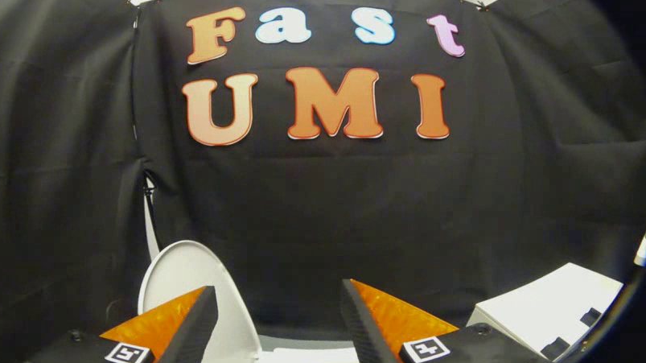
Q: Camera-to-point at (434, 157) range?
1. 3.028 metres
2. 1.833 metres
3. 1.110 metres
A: 3. 1.110 metres
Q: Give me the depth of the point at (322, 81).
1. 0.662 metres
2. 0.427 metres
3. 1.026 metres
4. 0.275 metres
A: 3. 1.026 metres
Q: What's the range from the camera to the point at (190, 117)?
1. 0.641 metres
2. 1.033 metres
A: 2. 1.033 metres
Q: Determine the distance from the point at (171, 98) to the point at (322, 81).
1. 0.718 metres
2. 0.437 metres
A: 1. 0.718 metres
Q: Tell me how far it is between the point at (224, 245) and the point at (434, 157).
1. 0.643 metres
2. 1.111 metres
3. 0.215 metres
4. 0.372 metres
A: 2. 1.111 metres
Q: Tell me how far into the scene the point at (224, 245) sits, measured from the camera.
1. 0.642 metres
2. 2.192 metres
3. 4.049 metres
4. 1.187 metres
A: 4. 1.187 metres
